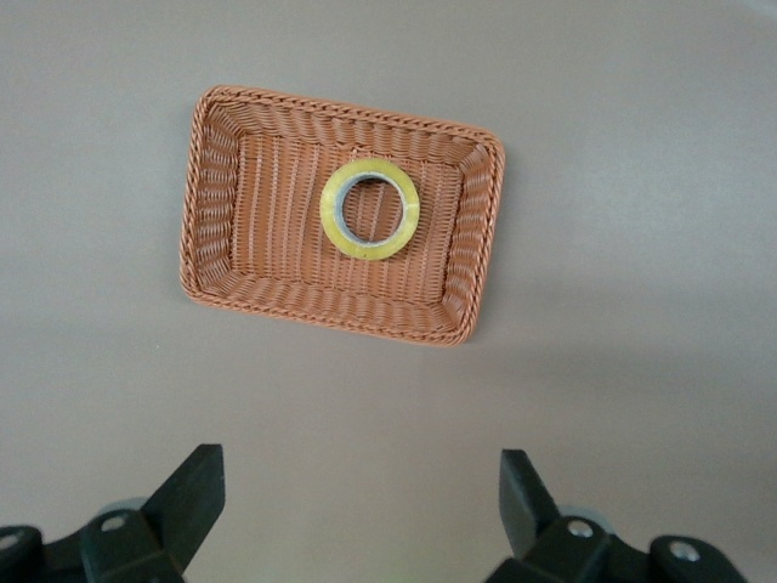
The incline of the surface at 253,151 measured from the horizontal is 1°.
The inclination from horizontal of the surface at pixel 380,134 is 65°.
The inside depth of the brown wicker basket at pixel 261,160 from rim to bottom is 2.4 inches.
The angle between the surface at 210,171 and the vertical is 23°.
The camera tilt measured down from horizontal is 82°.
